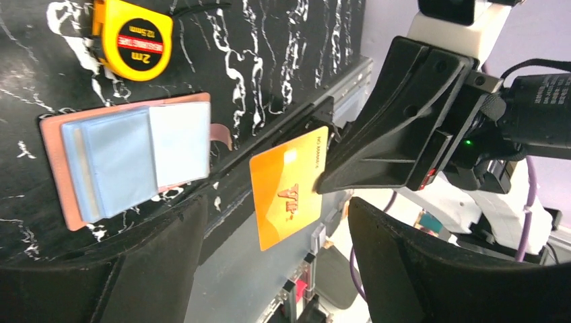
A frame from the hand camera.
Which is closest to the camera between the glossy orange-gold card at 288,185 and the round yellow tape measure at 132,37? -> the glossy orange-gold card
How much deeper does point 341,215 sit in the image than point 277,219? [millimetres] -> 819 mm
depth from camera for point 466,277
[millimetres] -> 54 mm
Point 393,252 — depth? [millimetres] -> 87 mm
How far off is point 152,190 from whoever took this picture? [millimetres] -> 299 mm
